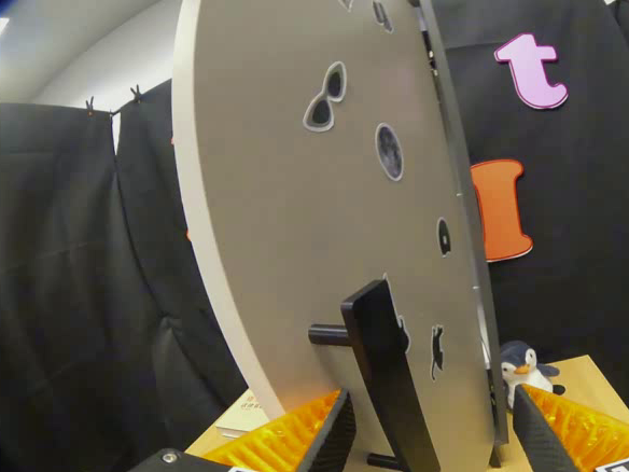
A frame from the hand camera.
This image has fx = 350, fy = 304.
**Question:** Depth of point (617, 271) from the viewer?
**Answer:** It's roughly 701 millimeters from the lens.

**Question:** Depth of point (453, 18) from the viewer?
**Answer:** It's roughly 795 millimeters from the lens.

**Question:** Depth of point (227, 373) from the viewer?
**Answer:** It's roughly 1129 millimeters from the lens.

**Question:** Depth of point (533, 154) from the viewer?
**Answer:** It's roughly 767 millimeters from the lens.

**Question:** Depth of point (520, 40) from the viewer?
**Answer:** It's roughly 726 millimeters from the lens.

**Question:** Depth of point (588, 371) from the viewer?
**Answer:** It's roughly 614 millimeters from the lens.

